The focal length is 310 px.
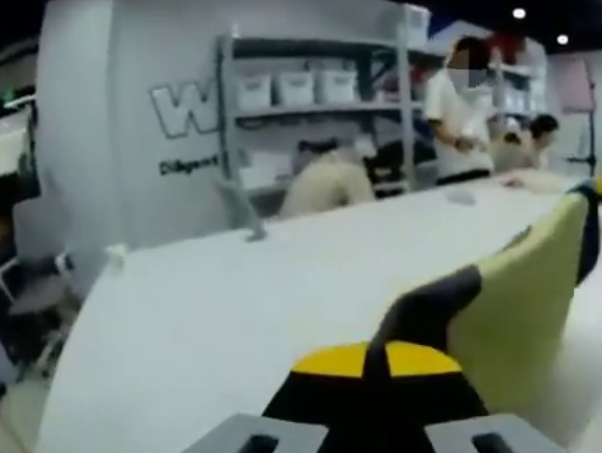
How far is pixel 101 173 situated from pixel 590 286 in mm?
2771

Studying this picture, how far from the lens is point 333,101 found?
230.0 centimetres

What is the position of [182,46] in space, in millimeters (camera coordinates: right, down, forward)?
(-1129, -1518, 2309)

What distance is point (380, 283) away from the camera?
25.27 inches

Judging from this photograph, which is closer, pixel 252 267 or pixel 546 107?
pixel 252 267

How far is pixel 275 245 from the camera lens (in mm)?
952

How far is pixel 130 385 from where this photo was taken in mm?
398

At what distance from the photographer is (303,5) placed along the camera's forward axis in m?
2.592

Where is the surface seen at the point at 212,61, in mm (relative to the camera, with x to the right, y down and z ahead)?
(-855, -1415, 2442)

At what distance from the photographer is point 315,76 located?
7.458 feet

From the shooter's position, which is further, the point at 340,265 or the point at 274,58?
the point at 274,58

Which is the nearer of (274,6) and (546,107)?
(274,6)

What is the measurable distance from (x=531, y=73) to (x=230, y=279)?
500.2cm

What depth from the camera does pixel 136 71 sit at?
2204mm

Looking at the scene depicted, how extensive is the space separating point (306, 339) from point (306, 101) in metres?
2.100

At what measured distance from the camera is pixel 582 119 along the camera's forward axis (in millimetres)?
1421

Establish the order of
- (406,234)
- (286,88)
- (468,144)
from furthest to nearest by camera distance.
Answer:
(286,88), (468,144), (406,234)

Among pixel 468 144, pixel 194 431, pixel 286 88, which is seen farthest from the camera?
pixel 286 88

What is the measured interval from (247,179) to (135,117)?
1.210 meters

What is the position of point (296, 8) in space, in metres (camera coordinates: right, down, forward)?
(-0.154, -2.128, 2.574)

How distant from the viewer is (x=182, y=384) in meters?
0.410

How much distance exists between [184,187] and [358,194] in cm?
164.5

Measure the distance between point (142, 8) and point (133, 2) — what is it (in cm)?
12.5
